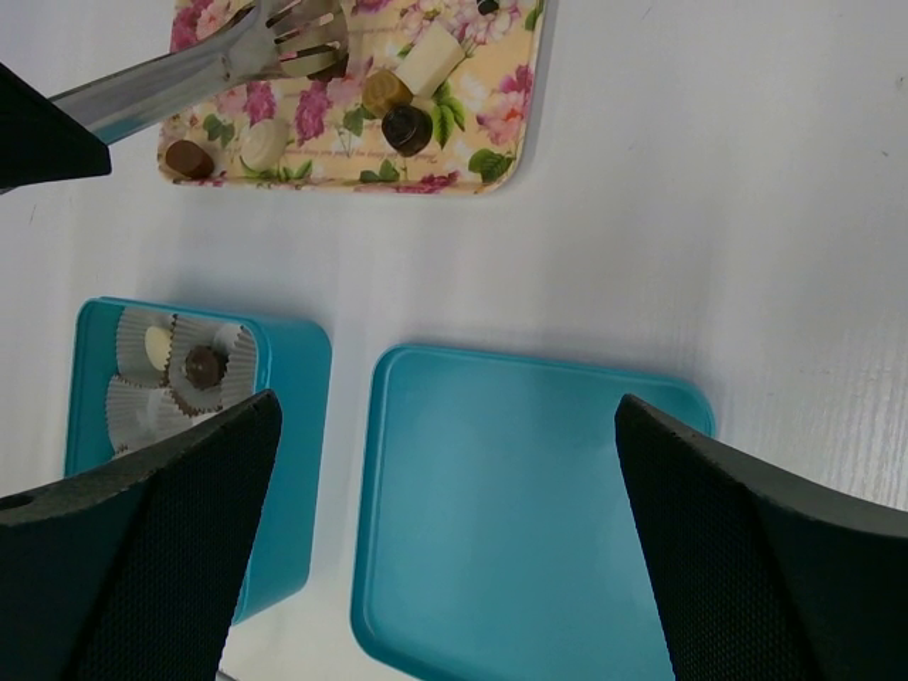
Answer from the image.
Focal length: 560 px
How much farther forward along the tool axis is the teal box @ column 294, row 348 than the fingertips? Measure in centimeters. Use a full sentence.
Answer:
For the fingertips to be even with the teal box @ column 294, row 348, the arm must advance 12.4 cm.
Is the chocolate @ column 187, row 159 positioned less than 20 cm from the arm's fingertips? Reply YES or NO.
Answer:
NO
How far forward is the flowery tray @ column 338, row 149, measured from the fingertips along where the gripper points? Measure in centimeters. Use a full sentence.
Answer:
The fingertips would draw level with the flowery tray after a forward move of 23.6 cm.
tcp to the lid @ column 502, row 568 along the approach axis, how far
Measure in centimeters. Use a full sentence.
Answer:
Counting only the direction the gripper points, the lid @ column 502, row 568 is ahead of the jaw tips by 1.6 cm.
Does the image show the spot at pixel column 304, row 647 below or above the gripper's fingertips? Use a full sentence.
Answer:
The spot at pixel column 304, row 647 appears below the gripper's fingertips in the image.
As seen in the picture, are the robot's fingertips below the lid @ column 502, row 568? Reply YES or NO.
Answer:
NO.
